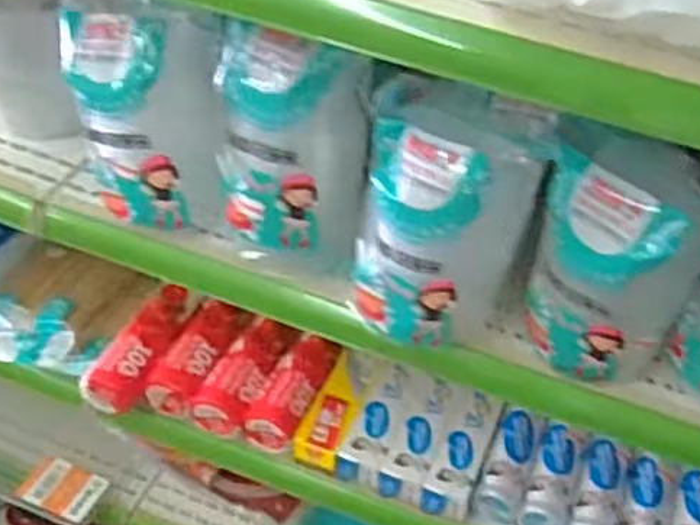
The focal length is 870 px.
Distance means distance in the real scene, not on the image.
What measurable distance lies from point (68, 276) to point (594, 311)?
2.402 feet

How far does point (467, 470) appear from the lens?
36.35 inches

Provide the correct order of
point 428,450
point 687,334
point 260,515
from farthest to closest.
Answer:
point 260,515
point 428,450
point 687,334

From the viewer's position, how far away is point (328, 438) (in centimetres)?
94.7

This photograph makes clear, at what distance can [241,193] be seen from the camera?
0.715 m

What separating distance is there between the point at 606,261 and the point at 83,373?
64.6cm

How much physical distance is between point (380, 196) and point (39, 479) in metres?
0.897

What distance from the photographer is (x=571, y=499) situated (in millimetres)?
913

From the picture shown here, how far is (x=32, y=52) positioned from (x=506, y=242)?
19.16 inches

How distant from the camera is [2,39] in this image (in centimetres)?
83.8

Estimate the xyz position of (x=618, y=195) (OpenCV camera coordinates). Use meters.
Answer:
(0.177, -0.044, 0.562)

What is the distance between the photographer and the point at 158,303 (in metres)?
1.071

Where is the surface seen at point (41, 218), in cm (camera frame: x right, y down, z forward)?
(-28.3, -4.1, 83.6)

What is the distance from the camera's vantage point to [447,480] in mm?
921

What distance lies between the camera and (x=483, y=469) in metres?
0.928

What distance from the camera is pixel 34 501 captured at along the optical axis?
126.9 cm

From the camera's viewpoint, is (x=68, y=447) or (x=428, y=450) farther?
(x=68, y=447)

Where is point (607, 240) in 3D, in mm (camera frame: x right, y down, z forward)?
(177, -15, 584)

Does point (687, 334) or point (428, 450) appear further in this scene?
point (428, 450)

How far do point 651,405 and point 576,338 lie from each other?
9.1 cm

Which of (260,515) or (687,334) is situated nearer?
(687,334)

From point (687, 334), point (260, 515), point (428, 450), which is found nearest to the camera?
point (687, 334)
